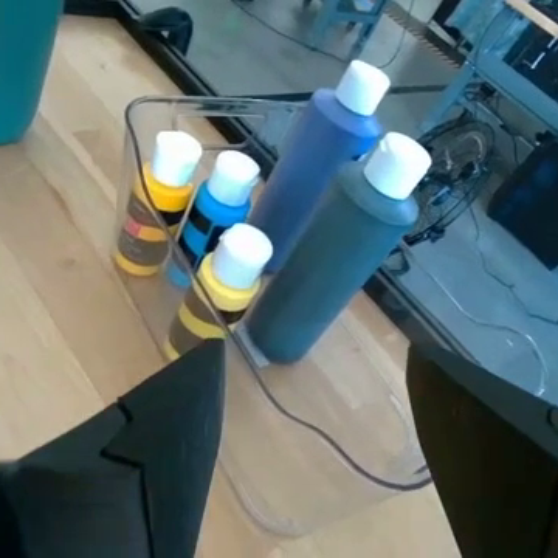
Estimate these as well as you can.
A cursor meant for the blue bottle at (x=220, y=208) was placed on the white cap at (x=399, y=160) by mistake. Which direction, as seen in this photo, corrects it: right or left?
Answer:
left
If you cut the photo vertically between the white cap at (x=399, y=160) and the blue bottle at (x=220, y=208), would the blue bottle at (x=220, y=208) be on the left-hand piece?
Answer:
yes
